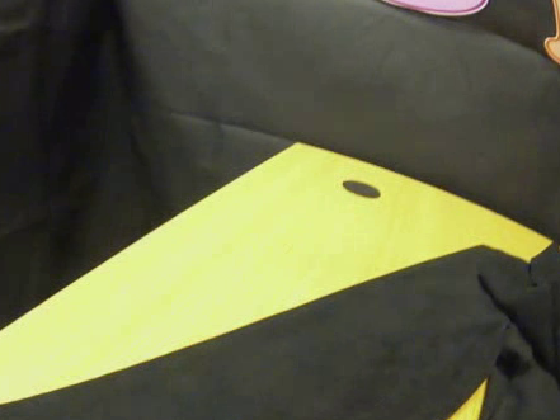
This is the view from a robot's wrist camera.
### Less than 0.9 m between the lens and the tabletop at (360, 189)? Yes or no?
Yes.

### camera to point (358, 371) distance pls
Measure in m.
0.238

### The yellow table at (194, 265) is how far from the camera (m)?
0.308

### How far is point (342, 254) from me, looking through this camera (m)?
0.369

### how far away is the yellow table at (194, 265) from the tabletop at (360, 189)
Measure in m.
0.302

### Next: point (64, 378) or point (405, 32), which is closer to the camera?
point (64, 378)

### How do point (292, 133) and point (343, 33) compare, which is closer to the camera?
point (343, 33)

